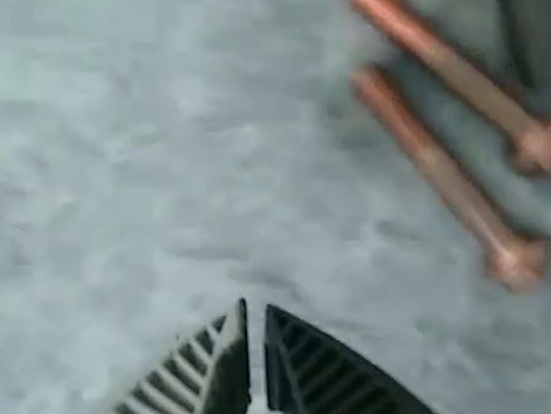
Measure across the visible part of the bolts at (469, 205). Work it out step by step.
Actual size ~ 7.4 cm
Edge pixels: (352, 81), (538, 278)
Size in pixels = sqrt((538 - 352)**2 + (278 - 81)**2) = 271 px
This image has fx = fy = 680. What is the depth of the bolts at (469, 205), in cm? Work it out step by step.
Distance from the camera = focal length * actual size / size in pixels = 680 * 7.4 / 271 = 18.6 cm
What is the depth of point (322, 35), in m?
0.186
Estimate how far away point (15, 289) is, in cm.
19.8
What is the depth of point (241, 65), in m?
0.186
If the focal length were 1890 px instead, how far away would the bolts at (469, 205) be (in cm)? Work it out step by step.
Distance from the camera = focal length * actual size / size in pixels = 1890 * 7.4 / 271 = 51.6 cm
